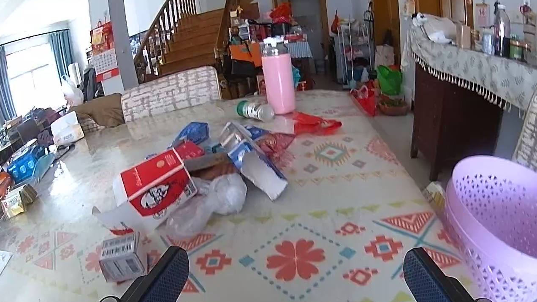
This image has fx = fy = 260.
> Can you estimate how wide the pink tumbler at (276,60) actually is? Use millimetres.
It measures about 65 mm.
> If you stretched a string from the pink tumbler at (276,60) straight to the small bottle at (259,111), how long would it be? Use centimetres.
Straight line: 12.4 cm.
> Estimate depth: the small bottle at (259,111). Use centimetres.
It's 55.9 cm away.
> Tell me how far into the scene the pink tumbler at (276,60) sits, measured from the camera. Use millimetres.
545 mm, roughly.
